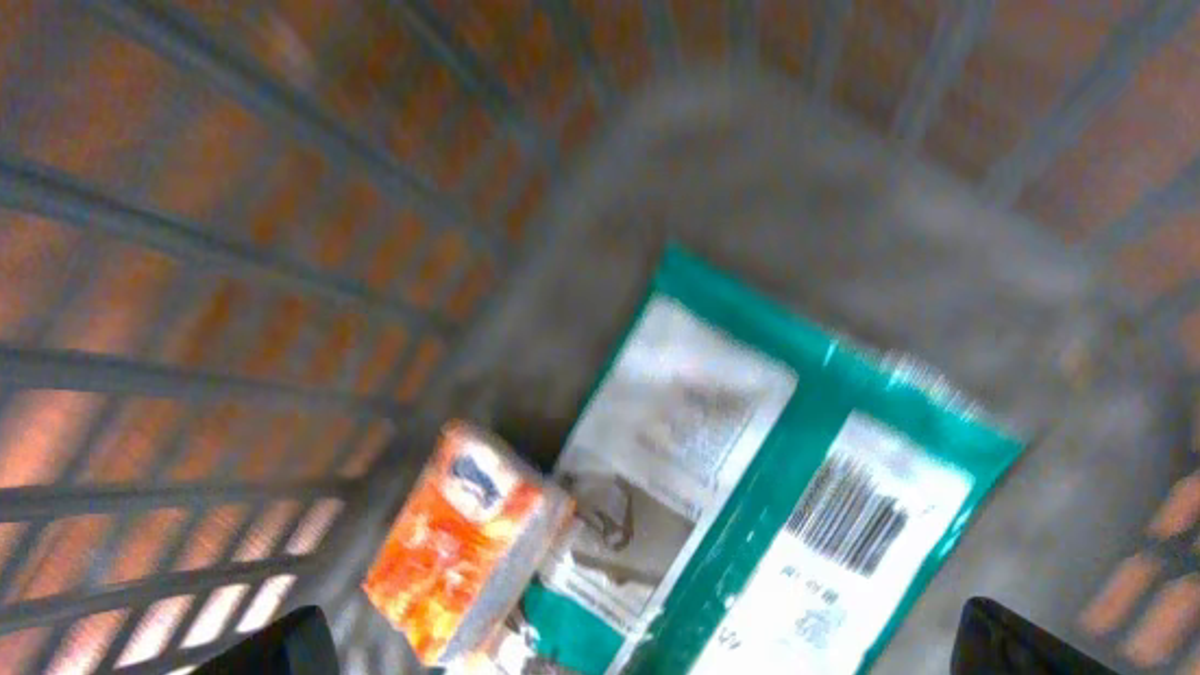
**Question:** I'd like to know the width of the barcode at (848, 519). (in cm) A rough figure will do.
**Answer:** 3

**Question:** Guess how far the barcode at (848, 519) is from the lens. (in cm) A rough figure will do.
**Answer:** 25

